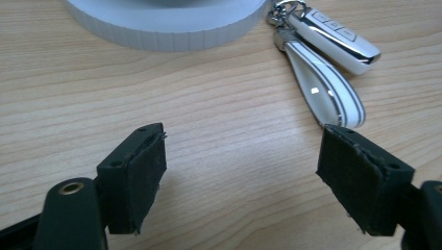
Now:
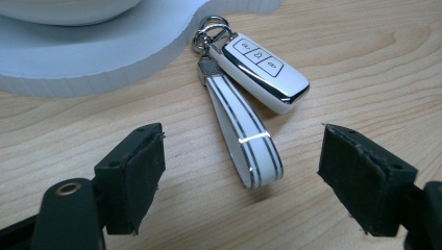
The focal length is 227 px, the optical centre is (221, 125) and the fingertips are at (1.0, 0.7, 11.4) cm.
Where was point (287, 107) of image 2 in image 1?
[364, 67]
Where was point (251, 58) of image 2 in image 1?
[330, 26]
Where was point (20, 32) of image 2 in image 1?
out of view
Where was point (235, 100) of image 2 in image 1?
[316, 60]
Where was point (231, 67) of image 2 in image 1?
[311, 33]
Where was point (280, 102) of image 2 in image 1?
[358, 62]
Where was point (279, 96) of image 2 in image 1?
[358, 57]
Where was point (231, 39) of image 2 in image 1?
[307, 11]
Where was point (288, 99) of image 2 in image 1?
[365, 60]
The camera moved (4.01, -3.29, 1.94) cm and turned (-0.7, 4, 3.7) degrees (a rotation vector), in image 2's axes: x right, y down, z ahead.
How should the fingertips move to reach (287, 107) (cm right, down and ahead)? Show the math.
In image 1: (364, 67)
Lens distortion: small
With the camera's turn undone = (364, 67) rotated by (0.7, -4, -3.7) degrees = (339, 58)
Shift in x = 339 - 287 = 52 px
Pixels from centre = 339 - 221 = 118 px
Depth = (focal length * move right - pixels from centre * move ahead) / shift = (227 * 4.01 - 118 * 1.94) / 52 = (910.27 - 228.92) / 52 = 681.35 / 52 = 13.1 cm
Right of the camera = (x - centre x) * depth / focal length = (287 - 221) * 13.1 / 227 = 3.8 cm
Down from the camera = (y - centre y) * depth / focal length = (107 - 125) * 13.1 / 227 = -1.0 cm
Offset = (right, down, depth) - fingertips = (3.8, -1.0, 13.1) - (1.0, 0.7, 11.4) = (2.8, -1.7, 1.7) cm
Between the fingers? no
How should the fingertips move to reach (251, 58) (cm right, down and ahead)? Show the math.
In image 1: (330, 26)
Lens distortion: small
With the camera's turn undone = (330, 26) rotated by (0.7, -4, -3.7) degrees = (305, 19)
Shift in x = 305 - 251 = 54 px
Pixels from centre = 305 - 221 = 84 px
Depth = (focal length * move right - pixels from centre * move ahead) / shift = (227 * 4.01 - 84 * 1.94) / 54 = (910.27 - 162.96) / 54 = 747.31 / 54 = 13.8 cm
Right of the camera = (x - centre x) * depth / focal length = (251 - 221) * 13.8 / 227 = 1.8 cm
Down from the camera = (y - centre y) * depth / focal length = (58 - 125) * 13.8 / 227 = -4.1 cm
Offset = (right, down, depth) - fingertips = (1.8, -4.1, 13.8) - (1.0, 0.7, 11.4) = (0.8, -4.8, 2.4) cm
Between the fingers? no
